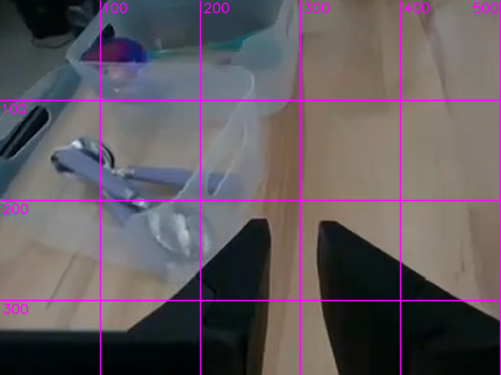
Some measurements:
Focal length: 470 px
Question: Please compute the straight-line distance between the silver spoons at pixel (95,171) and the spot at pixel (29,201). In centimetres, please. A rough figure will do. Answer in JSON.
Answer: {"result_cm": 8}

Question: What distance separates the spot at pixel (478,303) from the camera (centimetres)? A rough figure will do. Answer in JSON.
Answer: {"result_cm": 26}

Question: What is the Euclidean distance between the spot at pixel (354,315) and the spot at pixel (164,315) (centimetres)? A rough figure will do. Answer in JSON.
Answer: {"result_cm": 3}

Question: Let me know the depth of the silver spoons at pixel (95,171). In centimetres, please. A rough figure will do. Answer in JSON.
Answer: {"result_cm": 38}

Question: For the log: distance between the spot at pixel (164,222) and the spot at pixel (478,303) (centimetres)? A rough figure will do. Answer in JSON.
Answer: {"result_cm": 21}

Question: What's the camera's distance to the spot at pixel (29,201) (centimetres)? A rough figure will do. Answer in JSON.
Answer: {"result_cm": 41}

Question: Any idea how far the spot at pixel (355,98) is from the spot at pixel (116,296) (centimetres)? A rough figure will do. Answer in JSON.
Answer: {"result_cm": 25}

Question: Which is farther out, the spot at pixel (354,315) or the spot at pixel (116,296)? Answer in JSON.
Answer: {"result": "spot at pixel (116,296)"}

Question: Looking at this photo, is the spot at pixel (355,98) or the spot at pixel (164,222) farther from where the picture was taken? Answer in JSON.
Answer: {"result": "spot at pixel (355,98)"}

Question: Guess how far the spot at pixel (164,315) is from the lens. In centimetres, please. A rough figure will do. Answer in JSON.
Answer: {"result_cm": 6}

